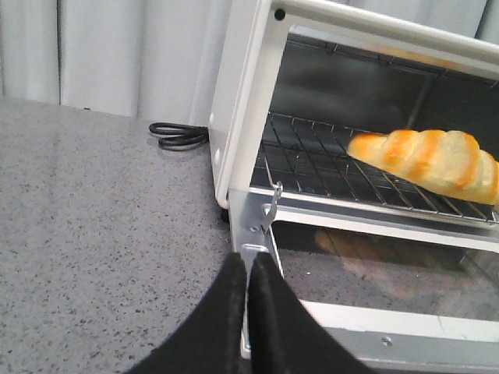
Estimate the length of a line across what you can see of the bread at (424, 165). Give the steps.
Physical size ≈ 5.3 cm
Edges: (420, 186), (432, 129)
Size in pixels = √((432 − 420)² + (186 − 129)²) = 58 px
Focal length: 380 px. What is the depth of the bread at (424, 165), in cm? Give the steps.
Distance from the camera = focal length × physical size / size in pixels = 380 × 5.3 / 58 = 34.7 cm
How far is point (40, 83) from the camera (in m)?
0.541
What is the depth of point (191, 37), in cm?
55.0
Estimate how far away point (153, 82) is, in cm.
57.1
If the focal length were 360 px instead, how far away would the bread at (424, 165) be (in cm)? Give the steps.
Distance from the camera = focal length × physical size / size in pixels = 360 × 5.3 / 58 = 32.9 cm
